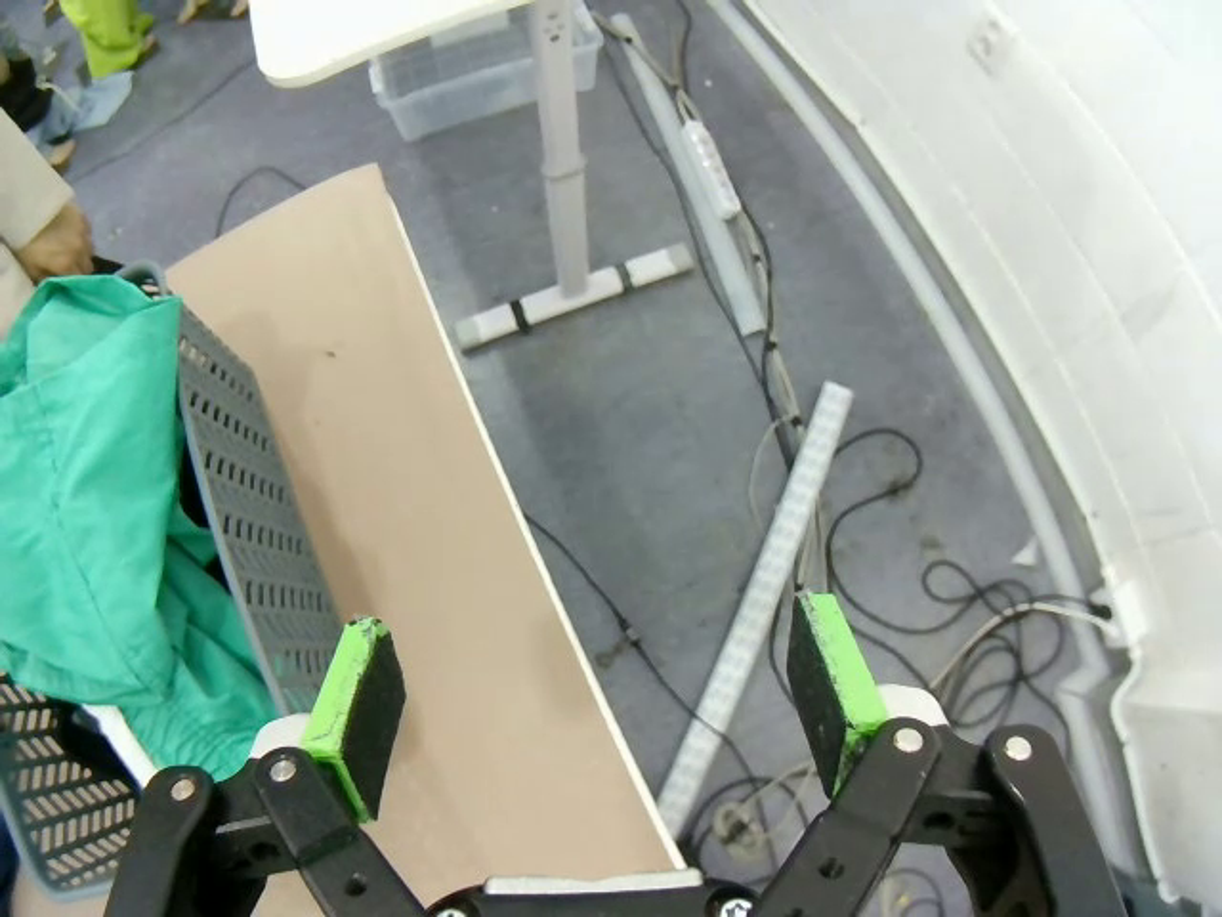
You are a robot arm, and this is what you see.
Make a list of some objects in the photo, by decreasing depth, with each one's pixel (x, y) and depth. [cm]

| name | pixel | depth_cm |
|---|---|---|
| clear plastic bin | [443, 81] | 149.2 |
| white power strip | [701, 148] | 142.5 |
| black cable | [997, 597] | 125.1 |
| white power strip | [747, 635] | 123.5 |
| gray plastic basket | [67, 822] | 28.0 |
| green cloth | [107, 595] | 25.1 |

